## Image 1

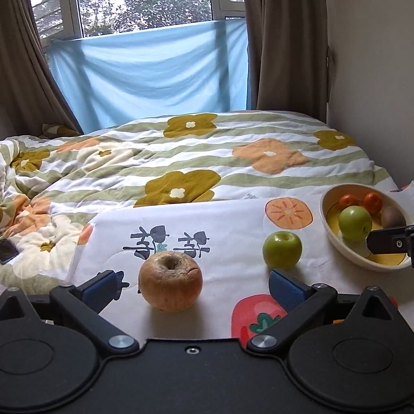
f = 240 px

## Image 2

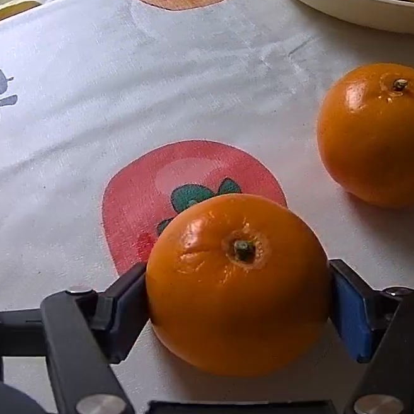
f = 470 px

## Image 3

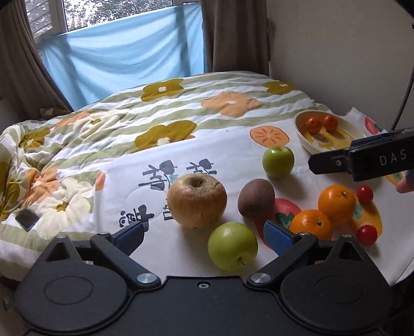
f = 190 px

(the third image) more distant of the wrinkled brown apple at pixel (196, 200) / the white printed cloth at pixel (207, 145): the white printed cloth
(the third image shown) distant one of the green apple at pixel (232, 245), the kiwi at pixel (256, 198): the kiwi
